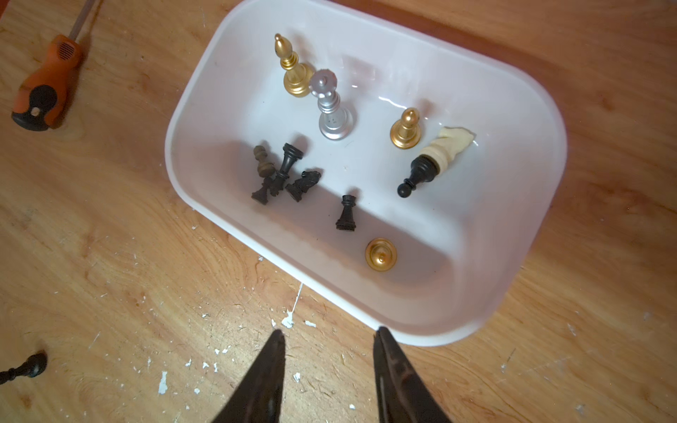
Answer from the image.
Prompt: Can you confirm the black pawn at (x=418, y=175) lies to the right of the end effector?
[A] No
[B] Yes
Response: B

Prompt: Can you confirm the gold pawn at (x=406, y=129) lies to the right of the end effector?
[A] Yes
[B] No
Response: A

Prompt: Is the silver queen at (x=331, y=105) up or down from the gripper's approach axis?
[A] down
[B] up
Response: B

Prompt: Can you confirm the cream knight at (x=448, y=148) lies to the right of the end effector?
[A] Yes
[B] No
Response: A

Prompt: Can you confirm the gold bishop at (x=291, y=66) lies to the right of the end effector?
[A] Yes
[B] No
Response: B

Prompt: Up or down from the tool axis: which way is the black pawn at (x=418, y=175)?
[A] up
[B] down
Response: A

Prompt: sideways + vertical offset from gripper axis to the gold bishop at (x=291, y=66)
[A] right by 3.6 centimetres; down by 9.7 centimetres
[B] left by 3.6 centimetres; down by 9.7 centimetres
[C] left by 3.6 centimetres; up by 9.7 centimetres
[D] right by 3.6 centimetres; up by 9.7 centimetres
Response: C

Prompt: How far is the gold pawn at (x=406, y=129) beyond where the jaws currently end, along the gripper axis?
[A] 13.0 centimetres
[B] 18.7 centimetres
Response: A

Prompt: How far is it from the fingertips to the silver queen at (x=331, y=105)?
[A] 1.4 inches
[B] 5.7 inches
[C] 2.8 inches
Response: B

